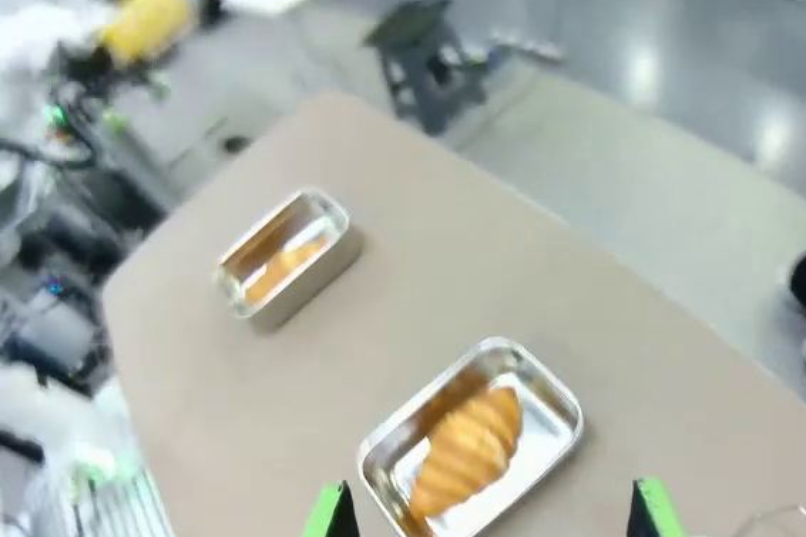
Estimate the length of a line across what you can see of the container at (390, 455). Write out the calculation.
Actual size: about 19.5 cm
Edges: (386, 514), (553, 375)
Size in the image = sqrt((553 - 386)^2 + (514 - 375)^2) = 217 px
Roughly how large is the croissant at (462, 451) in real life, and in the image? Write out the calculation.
Actual size: about 11.6 cm
Edges: (413, 485), (521, 413)
Size in the image = sqrt((521 - 413)^2 + (485 - 413)^2) = 130 px
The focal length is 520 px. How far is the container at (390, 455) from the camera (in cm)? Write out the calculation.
Depth = focal length * actual size / size in the image = 520 * 19.5 / 217 = 46.7 cm
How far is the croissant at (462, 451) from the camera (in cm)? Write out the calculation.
Depth = focal length * actual size / size in the image = 520 * 11.6 / 130 = 46.4 cm
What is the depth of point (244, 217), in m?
0.830
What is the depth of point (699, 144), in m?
1.513
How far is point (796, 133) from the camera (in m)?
1.375
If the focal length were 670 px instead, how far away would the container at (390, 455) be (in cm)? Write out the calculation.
Depth = focal length * actual size / size in the image = 670 * 19.5 / 217 = 60.2 cm
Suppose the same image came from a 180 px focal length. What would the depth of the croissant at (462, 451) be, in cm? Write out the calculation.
Depth = focal length * actual size / size in the image = 180 * 11.6 / 130 = 16.1 cm
